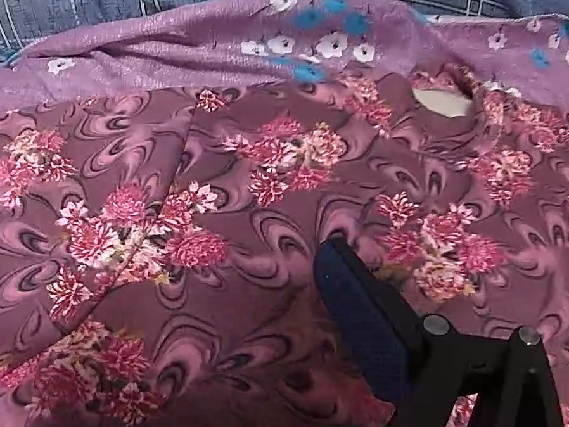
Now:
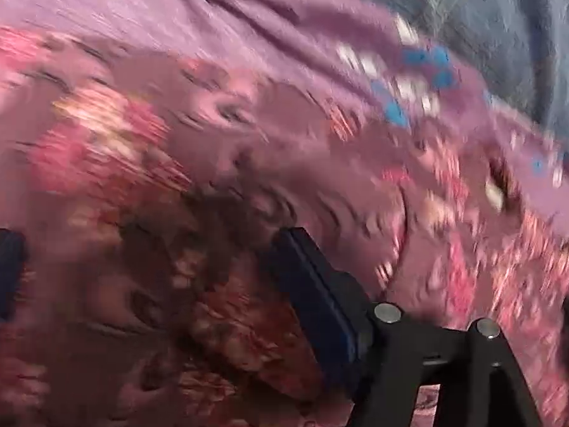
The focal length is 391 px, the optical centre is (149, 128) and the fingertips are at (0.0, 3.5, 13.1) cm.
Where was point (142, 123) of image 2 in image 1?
[45, 142]
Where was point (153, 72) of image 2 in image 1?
[62, 114]
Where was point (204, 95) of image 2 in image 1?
[97, 119]
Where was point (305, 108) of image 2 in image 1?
[176, 101]
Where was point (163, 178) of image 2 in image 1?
[54, 168]
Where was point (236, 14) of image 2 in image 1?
[139, 56]
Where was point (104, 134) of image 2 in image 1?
[21, 153]
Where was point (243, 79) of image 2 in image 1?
[126, 99]
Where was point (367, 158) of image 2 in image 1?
[240, 118]
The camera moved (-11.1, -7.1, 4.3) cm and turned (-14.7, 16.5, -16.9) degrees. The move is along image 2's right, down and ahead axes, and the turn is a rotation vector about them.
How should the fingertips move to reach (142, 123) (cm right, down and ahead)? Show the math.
In image 1: (45, 142)
Lens distortion: small
With the camera's turn undone = (45, 142) rotated by (14.7, -16.5, 16.9) degrees = (-78, -19)
Shift in x = -78 - 142 = -220 px
Pixels from centre = -78 - 149 = -227 px
Depth = (focal length × move right - pixels from centre × move ahead) / shift = (391 × (-11.1) - (-227) × 4.3) / (-220) = (-4340.1 - (-976.1)) / (-220) = -3364 / (-220) = 15.3 cm
Right of the camera = (x - centre x) × depth / focal length = (142 - 149) × 15.3 / 391 = -0.3 cm
Down from the camera = (y - centre y) × depth / focal length = (123 - 128) × 15.3 / 391 = -0.2 cm
Offset = (right, down, depth) - fingertips = (-0.3, -0.2, 15.3) - (0.0, 3.5, 13.1) = (-0.3, -3.7, 2.2) cm
Between the fingers? no
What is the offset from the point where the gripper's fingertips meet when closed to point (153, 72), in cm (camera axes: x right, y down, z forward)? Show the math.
In image 1: (62, 114)
Lens distortion: small
With the camera's turn undone = (62, 114) rotated by (14.7, -16.5, 16.9) degrees = (-50, -45)
Shift in x = -50 - 153 = -203 px
Pixels from centre = -50 - 149 = -199 px
Depth = (focal length × move right - pixels from centre × move ahead) / shift = (391 × (-11.1) - (-199) × 4.3) / (-203) = (-4340.1 - (-855.7)) / (-203) = -3484.4 / (-203) = 17.2 cm
Right of the camera = (x - centre x) × depth / focal length = (153 - 149) × 17.2 / 391 = 0.2 cm
Down from the camera = (y - centre y) × depth / focal length = (72 - 128) × 17.2 / 391 = -2.5 cm
Offset = (right, down, depth) - fingertips = (0.2, -2.5, 17.2) - (0.0, 3.5, 13.1) = (0.2, -6.0, 4.1) cm
Between the fingers? no
